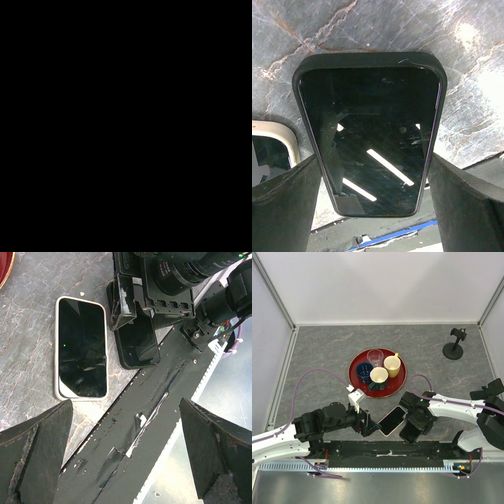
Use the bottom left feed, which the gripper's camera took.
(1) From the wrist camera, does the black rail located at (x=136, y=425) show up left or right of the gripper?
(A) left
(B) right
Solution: B
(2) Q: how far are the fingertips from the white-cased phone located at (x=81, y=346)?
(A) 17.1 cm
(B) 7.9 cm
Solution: A
